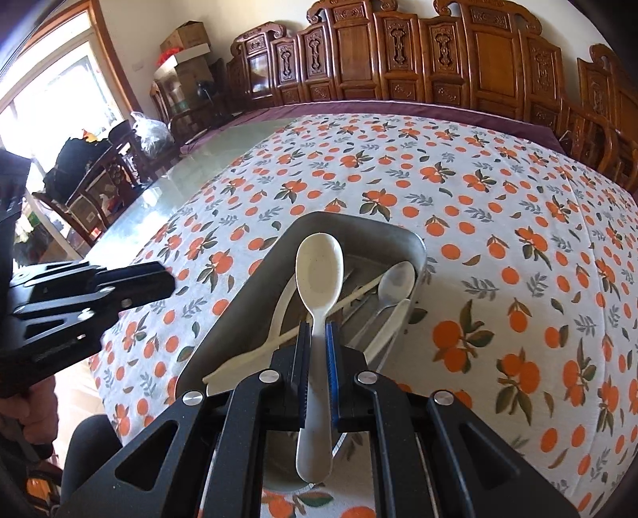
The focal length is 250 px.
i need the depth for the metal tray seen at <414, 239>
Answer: 18.3 cm
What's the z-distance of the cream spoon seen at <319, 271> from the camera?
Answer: 15.4 cm
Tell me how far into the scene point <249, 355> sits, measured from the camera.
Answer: 17.1 cm
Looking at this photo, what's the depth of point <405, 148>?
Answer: 37.8 cm
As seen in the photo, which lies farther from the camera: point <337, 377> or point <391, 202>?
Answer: point <391, 202>
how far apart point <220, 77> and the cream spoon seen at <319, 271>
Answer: 210.6 cm
